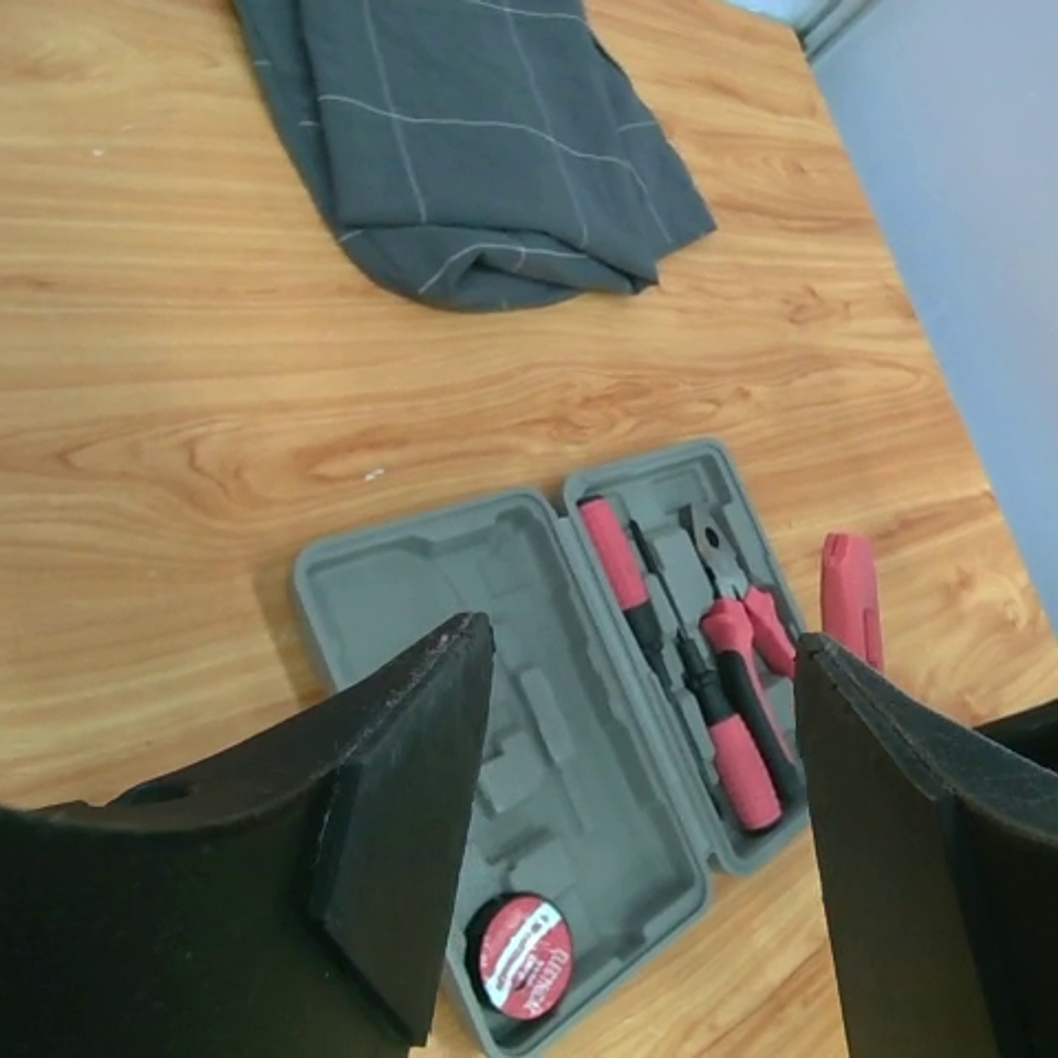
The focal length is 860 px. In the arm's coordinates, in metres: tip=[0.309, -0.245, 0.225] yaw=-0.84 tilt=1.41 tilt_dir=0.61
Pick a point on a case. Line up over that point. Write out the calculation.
Case: pixel (598, 805)
Going straight down, the gripper lands at: (279, 811)
Gap right in the image ≈ 0.129 m
Gap up in the image ≈ 0.019 m
Image right, in the arm's axes = (cos(yaw), sin(yaw)) = (cos(-0.84), sin(-0.84)) = (0.667, -0.745)
Image up, in the arm's axes = (-sin(yaw), cos(yaw)) = (0.745, 0.667)
Move = gap right × image right + gap up × image up = 0.129 × (0.667, -0.745) + 0.019 × (0.745, 0.667) = (0.100, -0.083) m
Goal = tip + move = (0.309, -0.245) + (0.100, -0.083) = (0.409, -0.328) m
Distance to move = √(0.100² + (-0.083)²) = 0.130 m
Lined up already (within 0.02 m)? 0.130 ≥ 0.02, so no
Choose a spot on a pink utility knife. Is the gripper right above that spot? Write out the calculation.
Pink utility knife: pixel (847, 556)
Going straight down, the gripper lands at: (279, 811)
Gap right in the image ≈ 0.101 m
Gap up in the image ≈ 0.064 m
Image right, in the arm's axes = (cos(yaw), sin(yaw)) = (cos(-0.84), sin(-0.84)) = (0.667, -0.745)
Image up, in the arm's axes = (-sin(yaw), cos(yaw)) = (0.745, 0.667)
Move = gap right × image right + gap up × image up = 0.101 × (0.667, -0.745) + 0.064 × (0.745, 0.667) = (0.115, -0.033) m
Goal = tip + move = (0.309, -0.245) + (0.115, -0.033) = (0.424, -0.278) m
Distance to move = √(0.115² + (-0.033)²) = 0.120 m
Lined up (within 0.02 m)? 0.120 ≥ 0.02, so no
